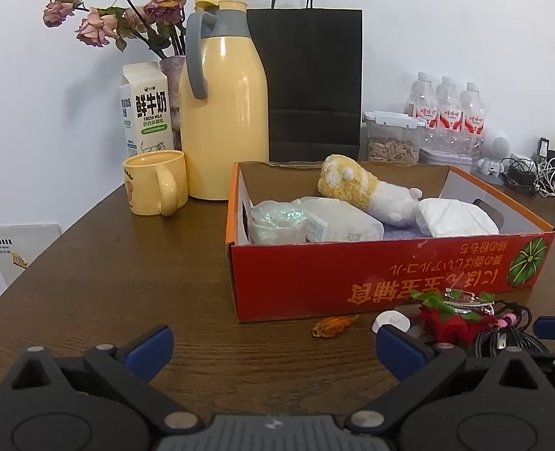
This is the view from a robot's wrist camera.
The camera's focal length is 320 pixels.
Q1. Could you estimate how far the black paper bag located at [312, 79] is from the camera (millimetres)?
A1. 531 millimetres

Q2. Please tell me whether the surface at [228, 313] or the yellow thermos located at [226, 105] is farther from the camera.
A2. the yellow thermos located at [226, 105]

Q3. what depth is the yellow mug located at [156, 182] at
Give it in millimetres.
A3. 410 millimetres

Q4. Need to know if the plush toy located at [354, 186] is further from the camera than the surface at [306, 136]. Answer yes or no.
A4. no

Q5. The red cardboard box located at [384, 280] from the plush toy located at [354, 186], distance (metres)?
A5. 0.146 metres

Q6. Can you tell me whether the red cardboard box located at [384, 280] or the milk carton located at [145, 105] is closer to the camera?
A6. the red cardboard box

